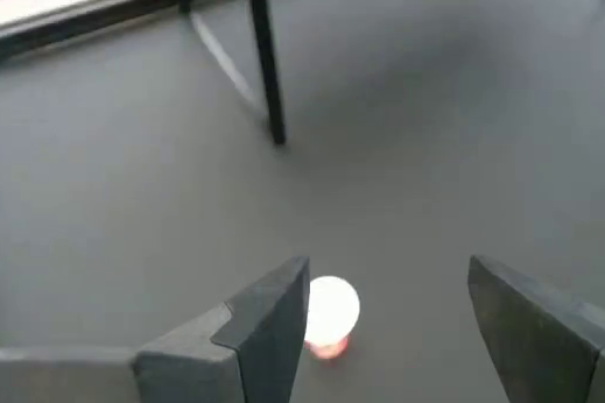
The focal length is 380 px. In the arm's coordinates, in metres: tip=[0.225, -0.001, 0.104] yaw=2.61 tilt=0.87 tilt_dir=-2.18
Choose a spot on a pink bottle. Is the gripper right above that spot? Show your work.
Pink bottle: at (328, 315)
Where the gripper would land: (350, 346)
Gap right in the picture: about -0.014 m
Gap up in the picture: about 0.002 m
Picture right, in the arm's axes = (cos(yaw), sin(yaw)) = (cos(2.61), sin(2.61)) = (-0.862, 0.507)
Picture up, in the arm's axes = (-sin(yaw), cos(yaw)) = (-0.507, -0.862)
Move = gap right * picture right + gap up * picture up = -0.014 * (-0.862, 0.507) + 0.002 * (-0.507, -0.862) = (0.011, -0.009) m
New position = tip + move = (0.225, -0.001) + (0.011, -0.009) = (0.236, -0.010) m
Length of the move = sqrt(0.011^2 + (-0.009)^2) = 0.014 m
Lined up (within 0.02 m)? 0.014 < 0.02, so yes
